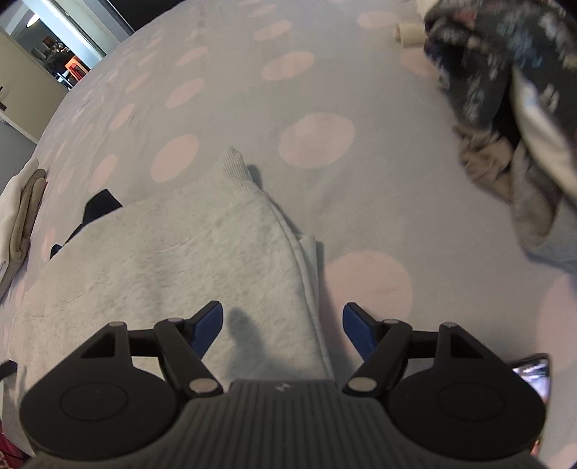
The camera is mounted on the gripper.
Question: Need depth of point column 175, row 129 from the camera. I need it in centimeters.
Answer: 32.7

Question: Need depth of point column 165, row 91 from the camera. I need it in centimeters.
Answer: 39.3

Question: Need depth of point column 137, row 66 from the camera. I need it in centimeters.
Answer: 54.3

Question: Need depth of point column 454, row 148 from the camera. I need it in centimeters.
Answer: 19.1

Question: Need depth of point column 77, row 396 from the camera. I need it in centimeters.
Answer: 4.2

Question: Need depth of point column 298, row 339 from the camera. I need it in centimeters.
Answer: 14.5

